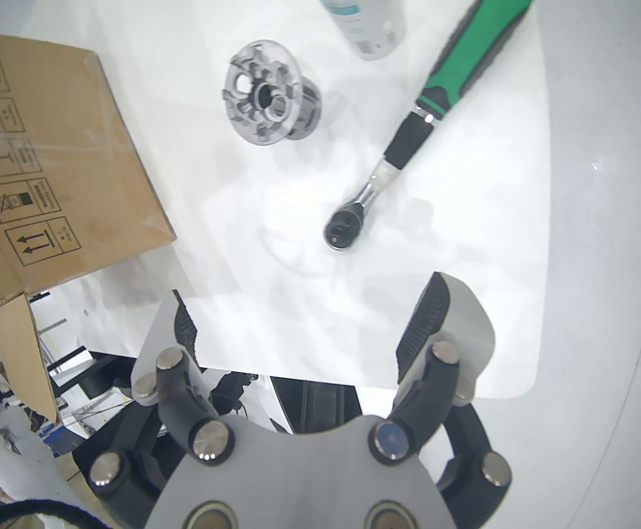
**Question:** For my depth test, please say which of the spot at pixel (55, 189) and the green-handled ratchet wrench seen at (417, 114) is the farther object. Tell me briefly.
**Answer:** The spot at pixel (55, 189) is more distant.

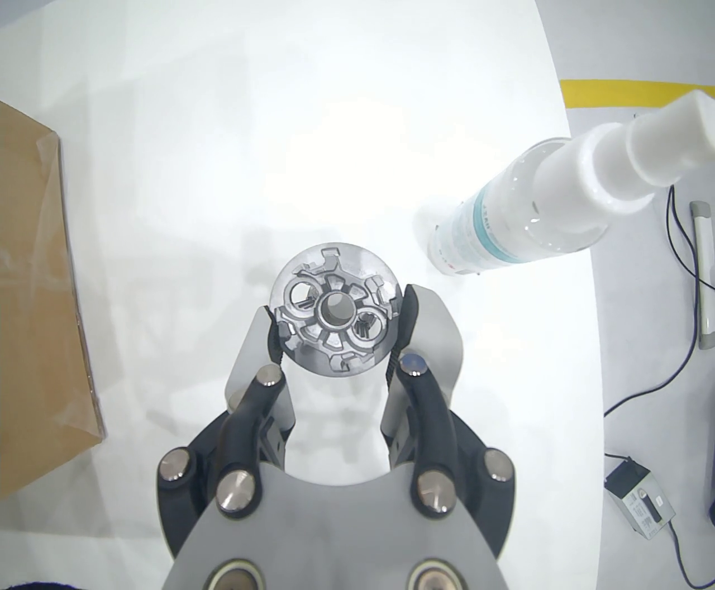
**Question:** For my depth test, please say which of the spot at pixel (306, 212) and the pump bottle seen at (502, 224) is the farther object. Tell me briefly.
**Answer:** The spot at pixel (306, 212) is more distant.

